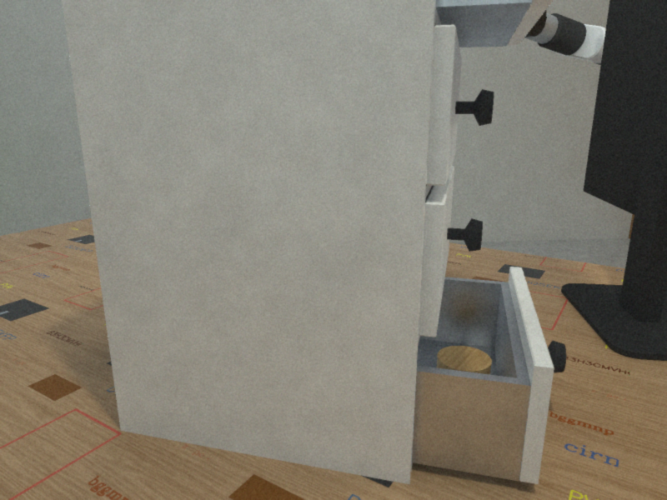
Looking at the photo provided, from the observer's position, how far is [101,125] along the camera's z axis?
0.344 meters

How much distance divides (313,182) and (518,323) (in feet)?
0.734

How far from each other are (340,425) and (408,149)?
201mm

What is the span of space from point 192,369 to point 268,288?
3.82 inches

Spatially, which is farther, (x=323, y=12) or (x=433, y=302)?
(x=433, y=302)

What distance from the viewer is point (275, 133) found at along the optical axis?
313mm

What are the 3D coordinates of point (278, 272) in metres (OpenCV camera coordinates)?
(-0.038, 0.016, 0.339)

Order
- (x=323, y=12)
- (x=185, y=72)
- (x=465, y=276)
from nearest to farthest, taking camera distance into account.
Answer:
(x=323, y=12) < (x=185, y=72) < (x=465, y=276)

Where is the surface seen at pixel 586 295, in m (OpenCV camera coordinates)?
(0.351, 0.063, 0.690)

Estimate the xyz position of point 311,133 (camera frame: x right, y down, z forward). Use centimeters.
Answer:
(-1.4, -7.2, 30.7)

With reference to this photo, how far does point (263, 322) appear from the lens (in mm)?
352

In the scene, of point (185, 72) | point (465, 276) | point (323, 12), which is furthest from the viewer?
point (465, 276)

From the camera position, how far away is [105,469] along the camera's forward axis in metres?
0.372

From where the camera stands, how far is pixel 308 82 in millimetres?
299

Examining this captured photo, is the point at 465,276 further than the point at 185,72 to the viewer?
Yes

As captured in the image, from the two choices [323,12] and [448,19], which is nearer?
[323,12]

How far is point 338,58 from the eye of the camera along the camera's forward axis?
11.46 inches

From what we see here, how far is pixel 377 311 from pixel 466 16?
7.71 inches

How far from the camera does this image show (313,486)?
0.356 m

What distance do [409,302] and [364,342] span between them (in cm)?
4.3

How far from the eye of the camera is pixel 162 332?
378 mm

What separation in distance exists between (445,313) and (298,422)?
237mm

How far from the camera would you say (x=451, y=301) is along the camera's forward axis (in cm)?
53.7
